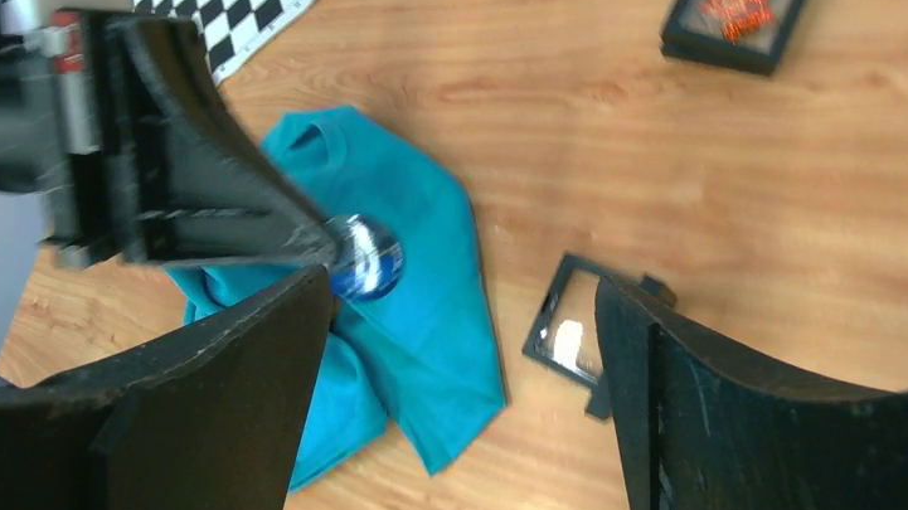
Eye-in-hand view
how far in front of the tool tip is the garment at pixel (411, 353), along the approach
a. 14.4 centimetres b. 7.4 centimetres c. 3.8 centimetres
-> b.
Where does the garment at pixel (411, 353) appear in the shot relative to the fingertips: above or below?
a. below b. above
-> a.
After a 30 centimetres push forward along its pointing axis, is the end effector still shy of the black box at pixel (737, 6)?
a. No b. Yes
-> a.
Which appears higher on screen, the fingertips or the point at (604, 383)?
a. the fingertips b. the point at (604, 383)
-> a.
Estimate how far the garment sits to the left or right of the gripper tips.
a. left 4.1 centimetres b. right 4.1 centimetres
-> a.
